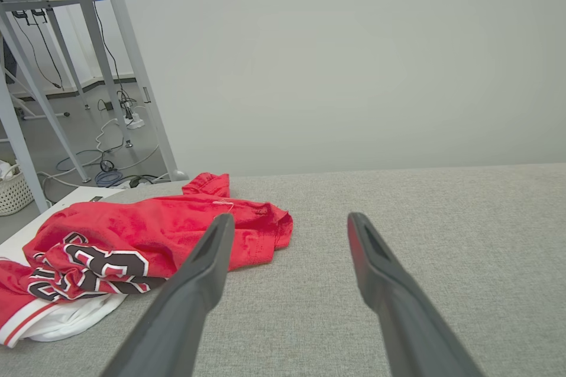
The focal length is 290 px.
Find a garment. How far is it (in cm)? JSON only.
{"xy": [109, 249], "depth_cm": 25.9}
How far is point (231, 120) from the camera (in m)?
0.66
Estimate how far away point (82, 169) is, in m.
1.25
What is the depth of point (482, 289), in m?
0.26
